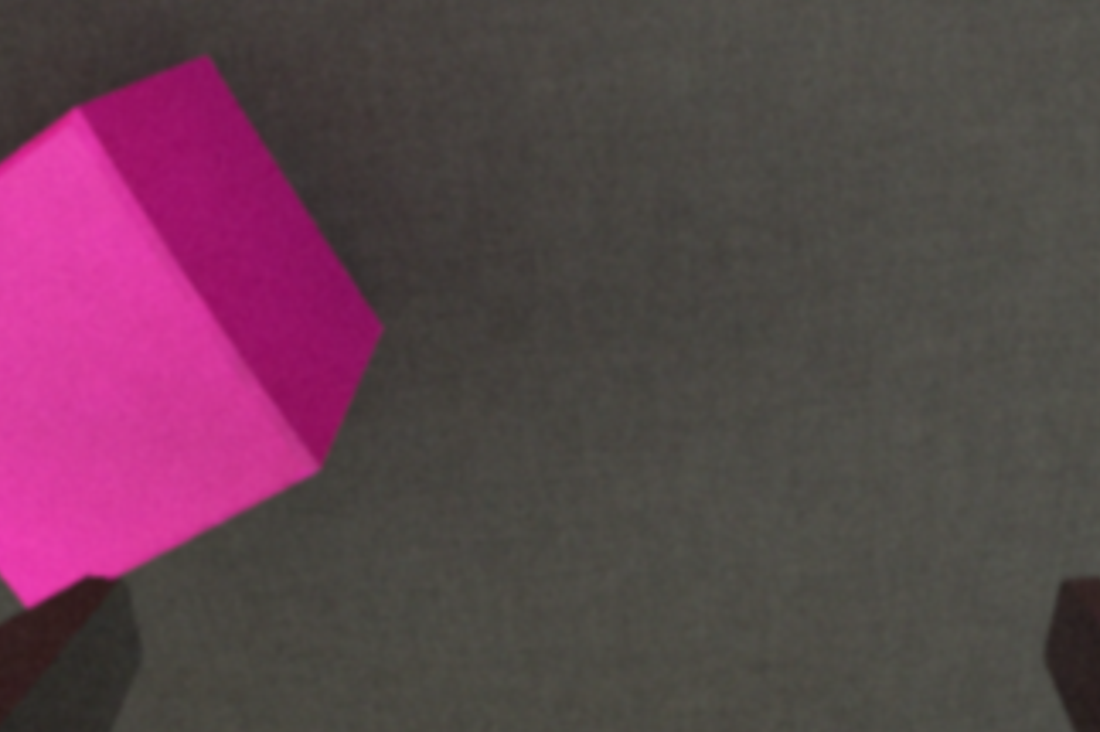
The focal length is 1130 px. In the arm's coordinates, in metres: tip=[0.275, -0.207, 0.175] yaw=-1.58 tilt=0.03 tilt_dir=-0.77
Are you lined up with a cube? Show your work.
Cube: at (110, 335)
Where the gripper would land: (583, 318)
Error right in the image ≈ -0.068 m
Error up in the image ≈ 0.019 m
Image right, in the arm's axes = (cos(yaw), sin(yaw)) = (cos(-1.58), sin(-1.58)) = (-0.009, -1.000)
Image up, in the arm's axes = (-sin(yaw), cos(yaw)) = (1.000, -0.009)
Move = error right × image right + error up × image up = -0.068 × (-0.009, -1.000) + 0.019 × (1.000, -0.009) = (0.020, 0.068) m
Goal = tip + move = (0.275, -0.207) + (0.020, 0.068) = (0.295, -0.139) m
Distance to move = √(0.020² + 0.068²) = 0.071 m
Lined up (within 0.02 m)? 0.071 ≥ 0.02, so no
